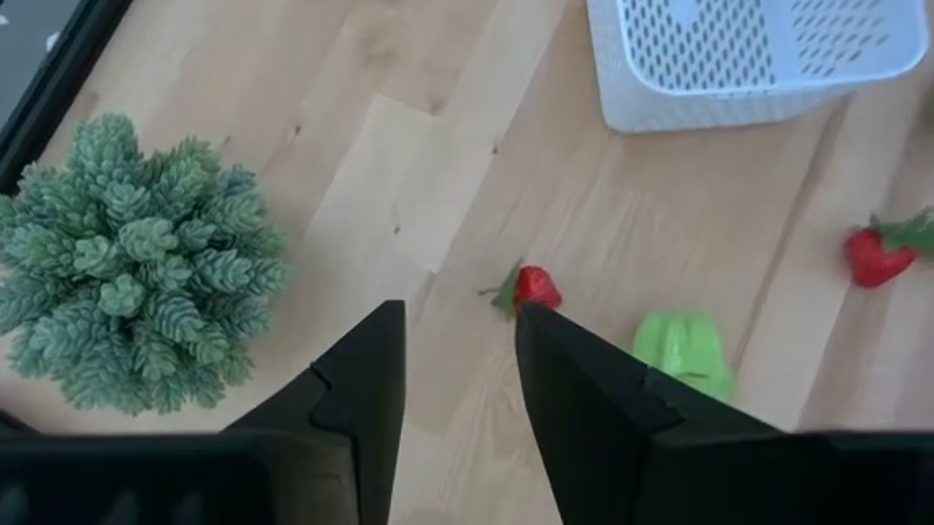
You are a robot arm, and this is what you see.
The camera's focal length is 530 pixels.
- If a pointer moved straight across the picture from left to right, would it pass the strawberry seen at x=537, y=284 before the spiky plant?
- No.
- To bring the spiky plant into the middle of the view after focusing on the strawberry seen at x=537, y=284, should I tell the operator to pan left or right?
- Left.
